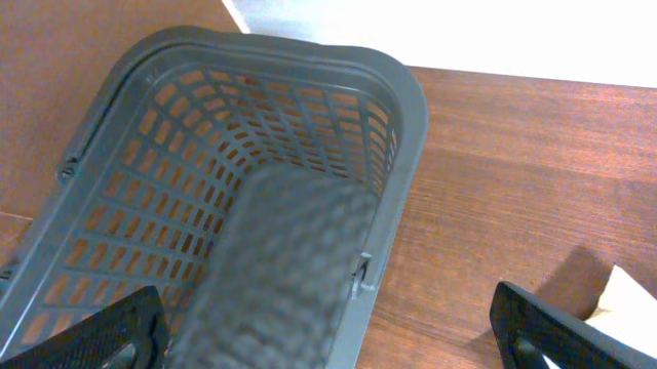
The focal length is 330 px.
Q: How far sideways must you move the gripper to be aligned with the basket at (224,111) (millimeters)?
A: Left by 131 mm.
Q: How far past the fingertips, in the pointing direction, is the basket at (224,111) (millimeters)?
A: 346 mm.
